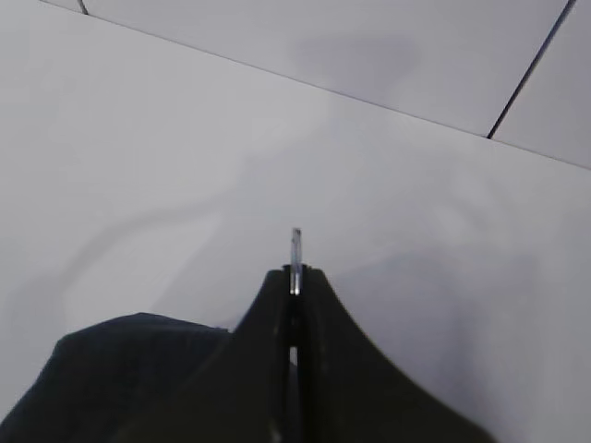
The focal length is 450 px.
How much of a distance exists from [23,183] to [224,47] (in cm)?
21.3

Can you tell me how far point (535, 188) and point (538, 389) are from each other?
0.156 meters

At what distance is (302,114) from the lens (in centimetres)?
40.8

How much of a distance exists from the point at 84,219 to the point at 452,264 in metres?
0.283

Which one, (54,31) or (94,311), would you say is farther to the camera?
(54,31)

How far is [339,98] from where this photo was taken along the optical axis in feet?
1.368

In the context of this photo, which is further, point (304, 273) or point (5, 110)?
point (5, 110)

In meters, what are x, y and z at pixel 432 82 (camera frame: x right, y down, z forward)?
(0.111, -0.100, 0.374)

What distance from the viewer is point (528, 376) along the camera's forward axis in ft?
0.963

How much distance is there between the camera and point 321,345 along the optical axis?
0.081 meters

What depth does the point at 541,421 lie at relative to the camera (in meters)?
0.280

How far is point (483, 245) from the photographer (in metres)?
0.341

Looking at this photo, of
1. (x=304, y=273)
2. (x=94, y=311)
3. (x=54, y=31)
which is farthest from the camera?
(x=54, y=31)

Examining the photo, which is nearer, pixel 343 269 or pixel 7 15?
pixel 343 269

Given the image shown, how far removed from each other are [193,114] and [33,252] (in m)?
0.169

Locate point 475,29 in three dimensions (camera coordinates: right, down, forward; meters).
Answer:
(0.123, -0.122, 0.317)

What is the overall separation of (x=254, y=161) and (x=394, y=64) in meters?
0.141

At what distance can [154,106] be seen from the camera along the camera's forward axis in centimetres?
41.2

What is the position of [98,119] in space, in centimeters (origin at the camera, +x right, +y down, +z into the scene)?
(-17.7, -7.5, 40.6)

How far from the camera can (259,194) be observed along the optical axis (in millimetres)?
366

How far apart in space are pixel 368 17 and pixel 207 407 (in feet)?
1.098

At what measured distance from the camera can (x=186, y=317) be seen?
0.317m

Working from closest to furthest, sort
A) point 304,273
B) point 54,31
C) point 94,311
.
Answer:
point 304,273
point 94,311
point 54,31
